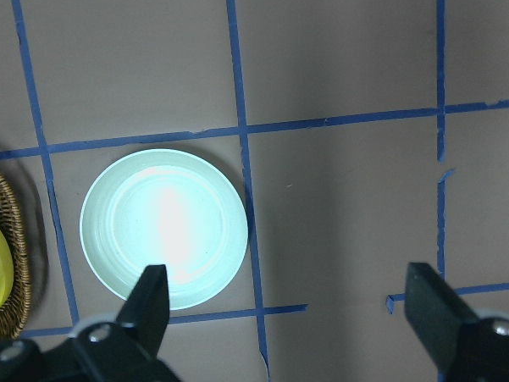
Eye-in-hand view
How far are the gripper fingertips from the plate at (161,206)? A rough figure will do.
That's about 14 in.
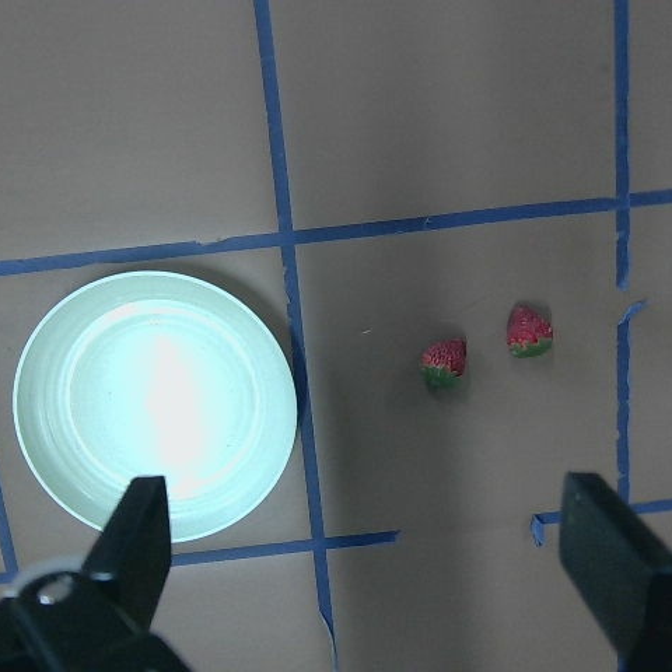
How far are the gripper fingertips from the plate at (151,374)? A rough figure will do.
That's about 13 in.
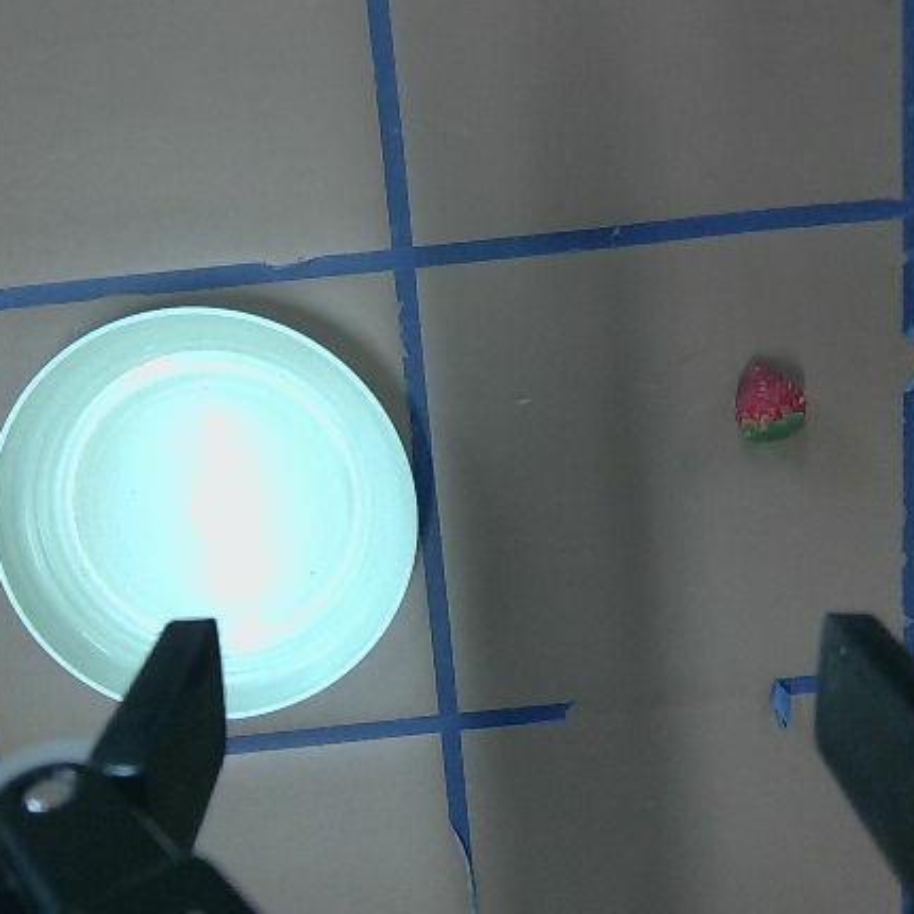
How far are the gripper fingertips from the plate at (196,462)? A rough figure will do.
That's about 13 in.
